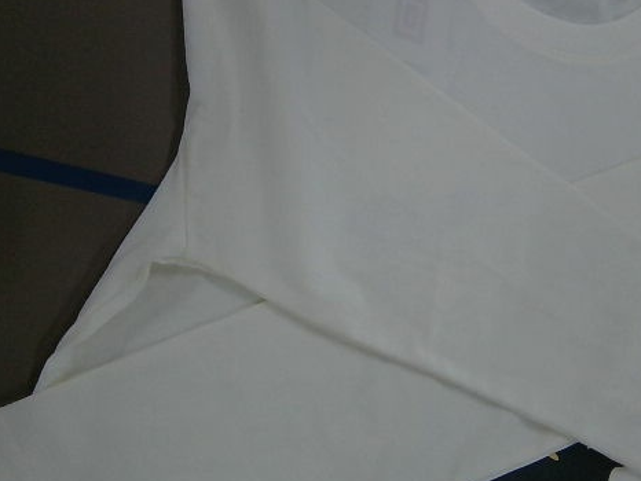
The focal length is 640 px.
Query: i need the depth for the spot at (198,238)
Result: around 312 mm
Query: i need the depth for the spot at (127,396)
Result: around 296 mm
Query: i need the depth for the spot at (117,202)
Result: around 303 mm
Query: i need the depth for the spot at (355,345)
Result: around 332 mm
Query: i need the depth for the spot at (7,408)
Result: around 280 mm
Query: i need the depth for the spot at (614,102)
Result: around 403 mm
